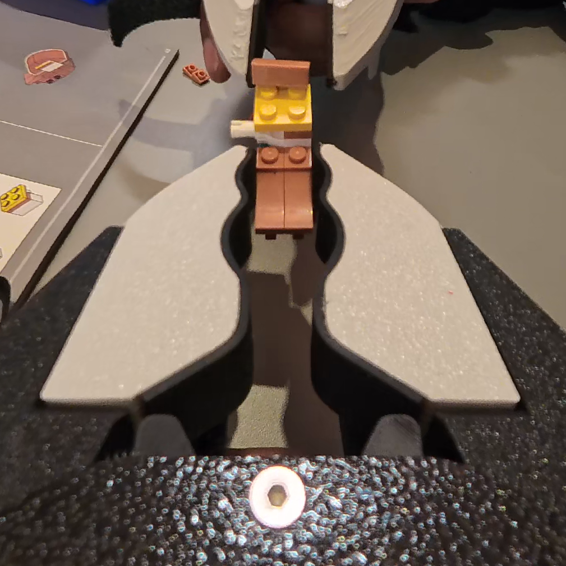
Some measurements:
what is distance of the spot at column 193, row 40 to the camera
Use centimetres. Roughly 27.4 centimetres from the viewpoint.
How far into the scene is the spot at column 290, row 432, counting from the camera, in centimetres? It's 17.8 centimetres away.
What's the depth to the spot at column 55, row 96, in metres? 0.232 metres, roughly.
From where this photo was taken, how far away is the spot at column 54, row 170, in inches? I'd say 8.2 inches.
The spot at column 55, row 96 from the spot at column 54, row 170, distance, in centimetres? About 5.5 centimetres, straight-line.
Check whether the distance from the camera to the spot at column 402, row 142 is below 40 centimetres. Yes
